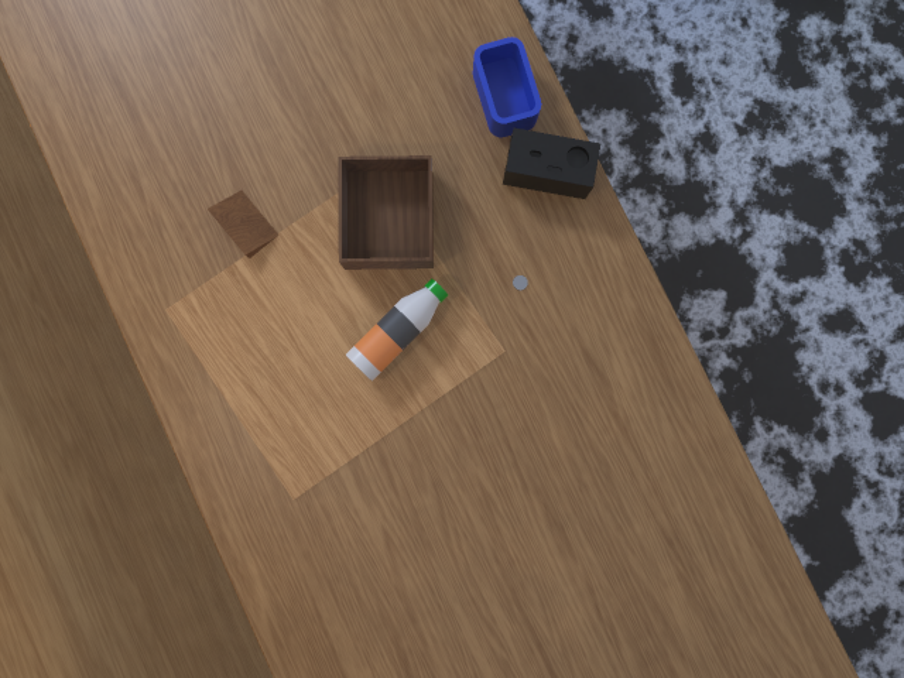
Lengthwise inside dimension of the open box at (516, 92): 9 cm
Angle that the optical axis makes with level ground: 85°
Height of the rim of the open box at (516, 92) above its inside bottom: 4 cm
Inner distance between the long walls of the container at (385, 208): 11 cm
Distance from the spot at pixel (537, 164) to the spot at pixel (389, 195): 19 cm
